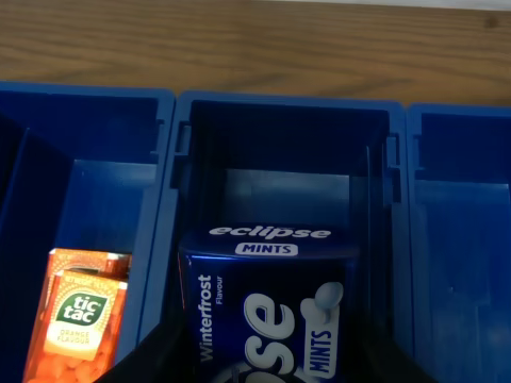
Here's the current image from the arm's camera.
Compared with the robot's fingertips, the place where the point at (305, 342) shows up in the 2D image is lower.
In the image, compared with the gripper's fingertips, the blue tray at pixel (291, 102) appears higher.
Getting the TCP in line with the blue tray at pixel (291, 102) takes 0.002 m to the right and 0.036 m up.
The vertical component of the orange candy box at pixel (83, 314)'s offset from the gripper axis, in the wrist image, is 0.052 m down.
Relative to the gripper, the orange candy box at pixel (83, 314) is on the left.
